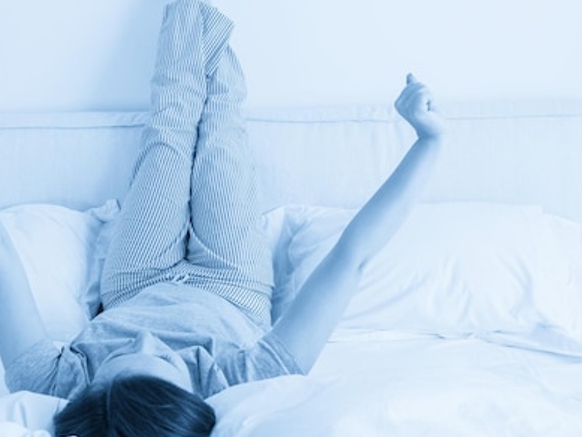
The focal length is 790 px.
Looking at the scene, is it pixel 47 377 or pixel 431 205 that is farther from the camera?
pixel 431 205

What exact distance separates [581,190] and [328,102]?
648mm

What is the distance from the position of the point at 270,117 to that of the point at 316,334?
83cm

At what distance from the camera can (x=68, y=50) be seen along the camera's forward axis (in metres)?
2.02

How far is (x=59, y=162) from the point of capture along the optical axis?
194 cm

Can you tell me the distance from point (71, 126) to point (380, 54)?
0.81 meters

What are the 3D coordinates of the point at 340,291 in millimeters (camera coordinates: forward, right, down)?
(1254, 76, 113)

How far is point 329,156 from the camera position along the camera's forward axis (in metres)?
1.93

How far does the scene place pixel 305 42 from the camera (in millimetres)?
2035

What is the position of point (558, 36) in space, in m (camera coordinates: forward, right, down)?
(2.05, 0.68, -0.46)

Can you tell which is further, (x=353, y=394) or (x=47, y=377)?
(x=47, y=377)

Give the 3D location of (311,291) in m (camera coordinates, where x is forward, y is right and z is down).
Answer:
(1.26, 0.03, 0.11)

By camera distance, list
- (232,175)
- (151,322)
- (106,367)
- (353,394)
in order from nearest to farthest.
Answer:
(353,394)
(106,367)
(151,322)
(232,175)

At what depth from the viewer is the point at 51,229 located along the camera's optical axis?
5.83 feet

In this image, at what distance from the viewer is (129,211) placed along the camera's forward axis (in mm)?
1724

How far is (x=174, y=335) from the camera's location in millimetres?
1367

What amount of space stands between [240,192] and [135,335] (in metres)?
0.48

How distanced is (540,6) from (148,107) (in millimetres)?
1031

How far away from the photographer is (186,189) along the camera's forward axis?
1.76 meters

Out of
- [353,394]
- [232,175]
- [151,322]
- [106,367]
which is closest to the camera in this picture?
[353,394]

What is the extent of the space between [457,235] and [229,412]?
2.77ft

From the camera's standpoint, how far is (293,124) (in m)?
1.95

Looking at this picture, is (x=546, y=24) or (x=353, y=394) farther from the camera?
(x=546, y=24)
